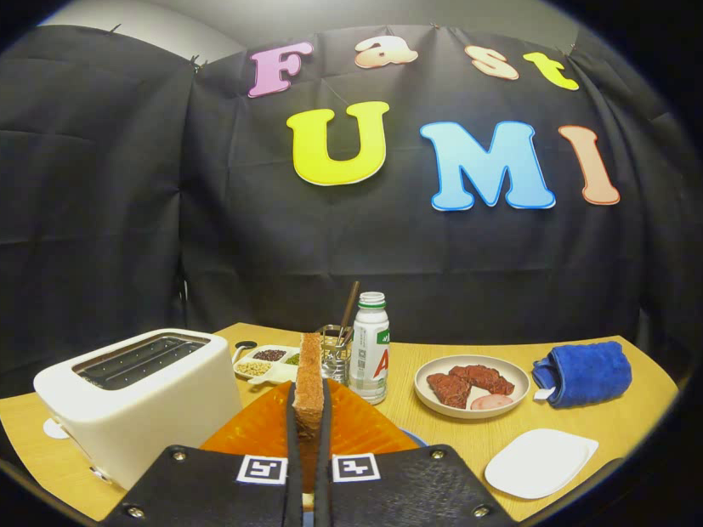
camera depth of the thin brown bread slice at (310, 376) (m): 0.13
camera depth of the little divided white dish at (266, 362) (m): 0.49
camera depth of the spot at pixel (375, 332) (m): 0.38
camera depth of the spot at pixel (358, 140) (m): 0.73
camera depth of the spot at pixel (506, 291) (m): 0.64
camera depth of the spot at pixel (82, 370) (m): 0.15
